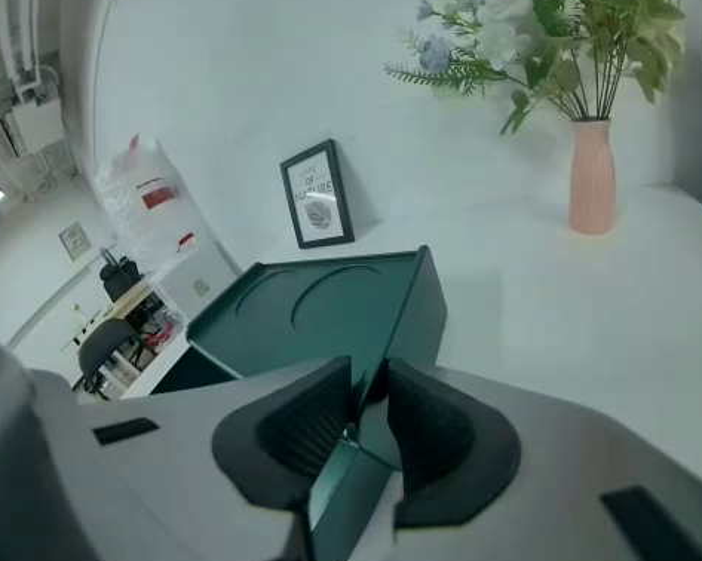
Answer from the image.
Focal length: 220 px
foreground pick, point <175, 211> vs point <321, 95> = point <321, 95>
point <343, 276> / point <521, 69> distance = 25.3 cm
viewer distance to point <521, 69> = 11.1 cm
